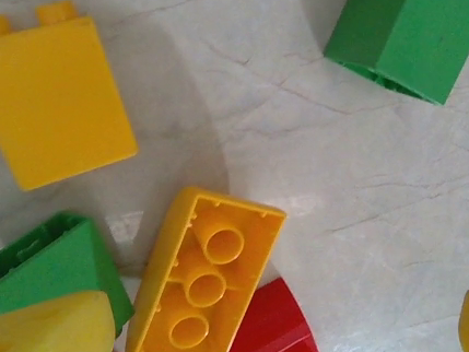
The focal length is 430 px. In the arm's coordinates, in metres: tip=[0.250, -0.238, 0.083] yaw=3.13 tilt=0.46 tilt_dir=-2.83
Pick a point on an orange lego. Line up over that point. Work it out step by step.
Orange lego: at (217, 237)
Where the gripper would land: (221, 225)
Offset right in the picture ≈ -0.001 m
Offset up in the picture ≈ -0.006 m
Picture right, in the arm's axes = (cos(yaw), sin(yaw)) = (cos(3.13), sin(3.13)) = (-1.000, 0.012)
Picture up, in the arm's axes = (-sin(yaw), cos(yaw)) = (-0.012, -1.000)
Move = offset right · picture right + offset up · picture up = -0.001 · (-1.000, 0.012) + (-0.006) · (-0.012, -1.000) = (0.001, 0.006) m
New position = tip + move = (0.250, -0.238) + (0.001, 0.006) = (0.251, -0.232) m
Distance to move = √(0.001² + 0.006²) = 0.006 m
Lined up before moving (within 0.02 m)? 0.006 < 0.02, so yes
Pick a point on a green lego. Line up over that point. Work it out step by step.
Green lego: at (418, 7)
Where the gripper would land: (221, 225)
Offset right in the picture ≈ 0.056 m
Offset up in the picture ≈ 0.064 m
Picture right, in the arm's axes = (cos(yaw), sin(yaw)) = (cos(3.13), sin(3.13)) = (-1.000, 0.012)
Picture up, in the arm's axes = (-sin(yaw), cos(yaw)) = (-0.012, -1.000)
Move = offset right · picture right + offset up · picture up = 0.056 · (-1.000, 0.012) + 0.064 · (-0.012, -1.000) = (-0.057, -0.063) m
New position = tip + move = (0.250, -0.238) + (-0.057, -0.063) = (0.193, -0.301) m
Distance to move = √((-0.057)² + (-0.063)²) = 0.085 m
Lined up before moving (within 0.02 m)? 0.085 ≥ 0.02, so no
